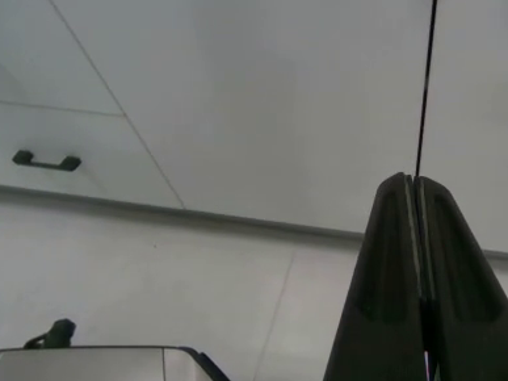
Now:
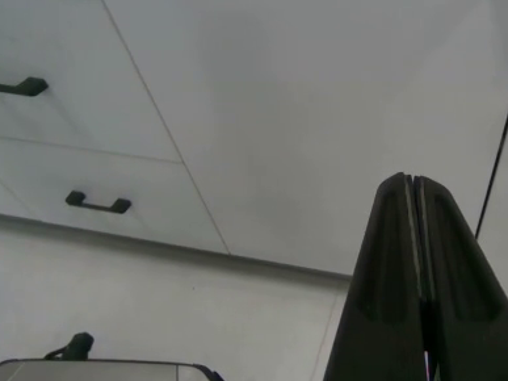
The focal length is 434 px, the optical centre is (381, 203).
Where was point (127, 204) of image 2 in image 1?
[77, 161]
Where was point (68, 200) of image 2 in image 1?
[16, 159]
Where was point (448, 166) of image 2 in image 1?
[382, 110]
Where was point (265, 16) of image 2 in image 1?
out of view
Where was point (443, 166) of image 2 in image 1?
[377, 110]
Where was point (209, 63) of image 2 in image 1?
[134, 9]
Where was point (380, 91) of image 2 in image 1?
[305, 34]
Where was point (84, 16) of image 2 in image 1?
out of view
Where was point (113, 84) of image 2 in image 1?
[41, 34]
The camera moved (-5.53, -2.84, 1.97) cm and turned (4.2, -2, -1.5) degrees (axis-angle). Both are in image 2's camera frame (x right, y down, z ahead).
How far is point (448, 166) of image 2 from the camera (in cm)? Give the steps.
Same point in image 1: (382, 110)
Lens distortion: small
Without the rotation = (382, 110) rotated by (-4.2, 2, 1.5) degrees = (399, 143)
Shift in x = 399 - 448 = -49 px
Pixels from centre = 399 - 381 = 18 px
Depth = (focal length * move right - pixels from centre * move ahead) / shift = (434 * (-5.53) - 18 * 1.97) / (-49) = (-2400.02 - 35.46) / (-49) = -2435.48 / (-49) = 49.7 cm
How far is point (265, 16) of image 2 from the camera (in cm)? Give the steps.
Same point in image 1: out of view, so can't triangulate
Estimated depth: about 38.4 cm
